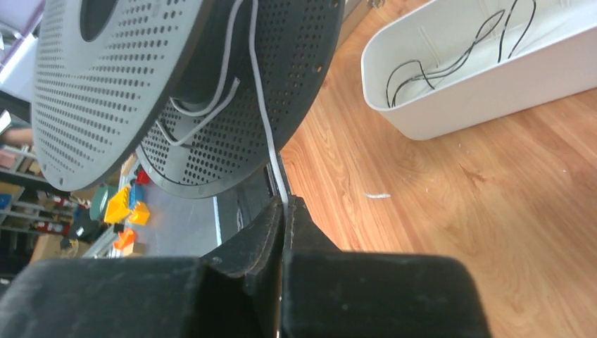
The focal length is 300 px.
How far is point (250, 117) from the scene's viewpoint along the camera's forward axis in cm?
15.7

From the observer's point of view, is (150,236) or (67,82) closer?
(67,82)

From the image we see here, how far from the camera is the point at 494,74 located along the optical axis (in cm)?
22.5

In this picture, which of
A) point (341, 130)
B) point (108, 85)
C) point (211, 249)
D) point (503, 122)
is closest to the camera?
point (108, 85)

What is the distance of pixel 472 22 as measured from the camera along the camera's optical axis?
29.2cm

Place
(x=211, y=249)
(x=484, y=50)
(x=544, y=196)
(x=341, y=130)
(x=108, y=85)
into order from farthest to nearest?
(x=211, y=249) > (x=341, y=130) > (x=484, y=50) > (x=544, y=196) > (x=108, y=85)

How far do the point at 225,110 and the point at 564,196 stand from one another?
0.260 metres

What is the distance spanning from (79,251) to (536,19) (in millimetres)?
3713

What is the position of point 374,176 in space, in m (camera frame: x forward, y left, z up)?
(0.349, -0.092, -0.011)

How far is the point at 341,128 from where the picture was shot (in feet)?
1.344

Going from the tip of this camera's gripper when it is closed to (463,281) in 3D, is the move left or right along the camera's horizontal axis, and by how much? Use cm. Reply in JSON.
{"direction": "right", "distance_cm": 2.4}

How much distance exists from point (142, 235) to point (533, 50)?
76.3 cm

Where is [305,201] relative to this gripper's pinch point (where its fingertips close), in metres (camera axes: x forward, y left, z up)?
(0.260, -0.020, -0.028)

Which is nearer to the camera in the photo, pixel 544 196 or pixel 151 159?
pixel 151 159

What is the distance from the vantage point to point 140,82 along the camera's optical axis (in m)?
0.102

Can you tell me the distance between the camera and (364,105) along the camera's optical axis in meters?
0.397

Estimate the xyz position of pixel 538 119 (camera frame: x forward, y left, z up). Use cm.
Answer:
(25.9, -21.1, 4.1)

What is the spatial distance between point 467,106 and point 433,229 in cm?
11.7

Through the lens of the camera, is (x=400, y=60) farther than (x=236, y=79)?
Yes

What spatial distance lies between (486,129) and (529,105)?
38 mm

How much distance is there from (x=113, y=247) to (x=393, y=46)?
0.802 m

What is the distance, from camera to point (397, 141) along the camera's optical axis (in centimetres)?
34.5

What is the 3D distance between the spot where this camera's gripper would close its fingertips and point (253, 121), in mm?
45

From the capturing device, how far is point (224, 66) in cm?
15.8

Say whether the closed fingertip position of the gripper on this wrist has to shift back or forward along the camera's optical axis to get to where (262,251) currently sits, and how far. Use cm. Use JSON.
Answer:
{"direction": "back", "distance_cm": 6.7}

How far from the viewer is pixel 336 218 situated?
365 millimetres

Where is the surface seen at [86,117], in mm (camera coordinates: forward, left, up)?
(128, 89, 21)
